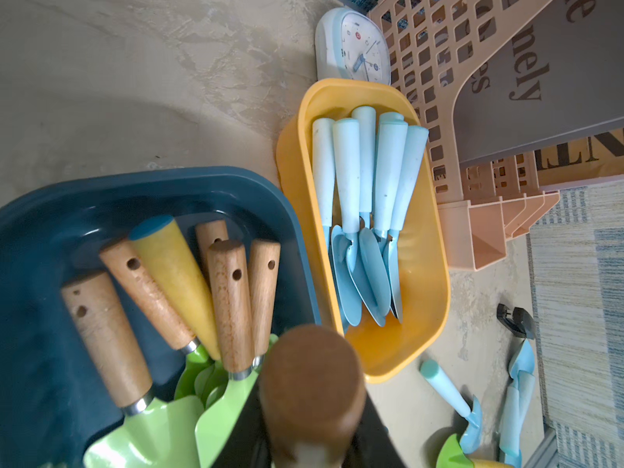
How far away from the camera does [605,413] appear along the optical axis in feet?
1.784

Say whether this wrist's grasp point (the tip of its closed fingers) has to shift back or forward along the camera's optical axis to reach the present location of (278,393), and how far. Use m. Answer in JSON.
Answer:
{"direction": "back", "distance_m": 0.040}

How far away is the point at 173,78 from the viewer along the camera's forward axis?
0.205m

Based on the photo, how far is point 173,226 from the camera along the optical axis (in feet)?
0.498

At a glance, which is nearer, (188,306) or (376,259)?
(188,306)

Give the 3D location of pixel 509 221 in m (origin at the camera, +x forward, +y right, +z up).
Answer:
(0.376, 0.286, 0.017)

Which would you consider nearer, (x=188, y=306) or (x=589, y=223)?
(x=188, y=306)

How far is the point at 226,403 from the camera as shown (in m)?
0.176

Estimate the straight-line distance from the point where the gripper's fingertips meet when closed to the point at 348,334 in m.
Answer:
0.188

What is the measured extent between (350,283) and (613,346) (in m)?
0.651

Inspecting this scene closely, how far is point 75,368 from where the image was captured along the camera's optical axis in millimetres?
164

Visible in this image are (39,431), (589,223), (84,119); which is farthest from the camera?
(589,223)

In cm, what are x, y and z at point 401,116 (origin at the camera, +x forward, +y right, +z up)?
(26.4, 9.1, 11.3)

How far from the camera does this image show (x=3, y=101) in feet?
0.505

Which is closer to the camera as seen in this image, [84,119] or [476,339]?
[84,119]

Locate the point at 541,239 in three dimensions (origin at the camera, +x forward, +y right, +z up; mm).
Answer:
(605, 532, -12)

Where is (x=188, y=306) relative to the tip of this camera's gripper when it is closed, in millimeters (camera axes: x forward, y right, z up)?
(66, -76, 7)

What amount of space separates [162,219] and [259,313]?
87 millimetres

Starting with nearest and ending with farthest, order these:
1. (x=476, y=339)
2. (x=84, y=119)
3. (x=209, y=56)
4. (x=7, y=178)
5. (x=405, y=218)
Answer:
(x=7, y=178), (x=84, y=119), (x=209, y=56), (x=405, y=218), (x=476, y=339)

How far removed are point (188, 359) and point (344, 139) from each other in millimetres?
211

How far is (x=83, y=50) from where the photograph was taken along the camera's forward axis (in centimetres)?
17.5

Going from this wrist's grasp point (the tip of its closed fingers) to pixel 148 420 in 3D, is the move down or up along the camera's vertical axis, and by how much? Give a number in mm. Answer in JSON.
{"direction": "down", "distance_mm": 64}

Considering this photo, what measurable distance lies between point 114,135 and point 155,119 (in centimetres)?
2.9

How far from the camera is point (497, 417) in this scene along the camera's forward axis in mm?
467

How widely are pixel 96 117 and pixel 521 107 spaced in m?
0.359

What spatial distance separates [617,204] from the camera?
1.669 ft

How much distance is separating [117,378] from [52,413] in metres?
0.032
